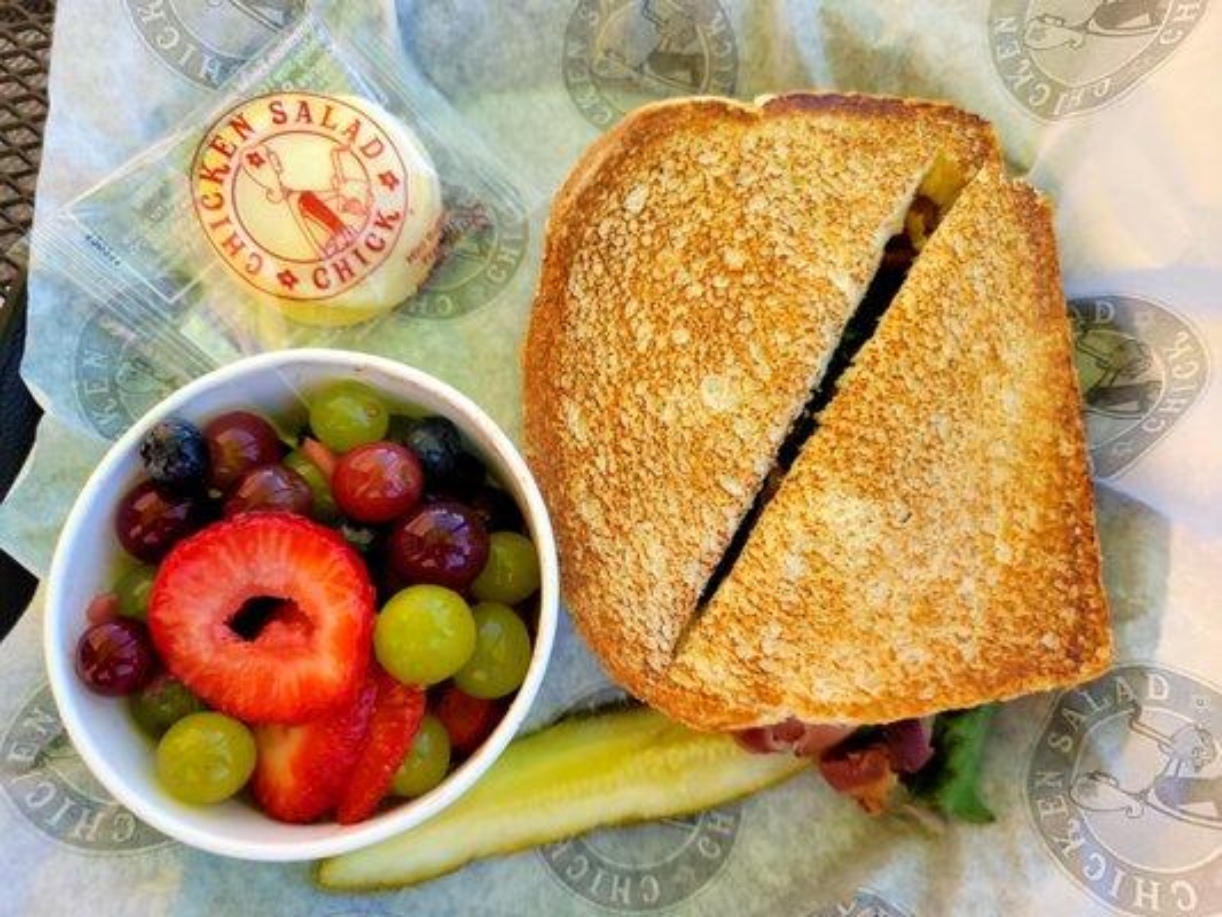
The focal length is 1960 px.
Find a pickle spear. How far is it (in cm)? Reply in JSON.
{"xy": [567, 796], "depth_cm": 42.3}
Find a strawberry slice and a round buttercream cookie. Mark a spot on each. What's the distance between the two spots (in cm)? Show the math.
Strawberry slice: at (264, 617), depth ≈ 36.6 cm
Round buttercream cookie: at (319, 205), depth ≈ 42.2 cm
Offset across the image ≈ 8.4 cm
Depth offset = 42.2 - 36.6 = 5.6 cm
Distance = sqrt(offset across the image^2 + depth offset^2) = sqrt(8.4^2 + 5.6^2) = 10.1 cm
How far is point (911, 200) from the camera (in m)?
0.418
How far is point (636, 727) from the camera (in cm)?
43.2
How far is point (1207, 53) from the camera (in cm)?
39.9
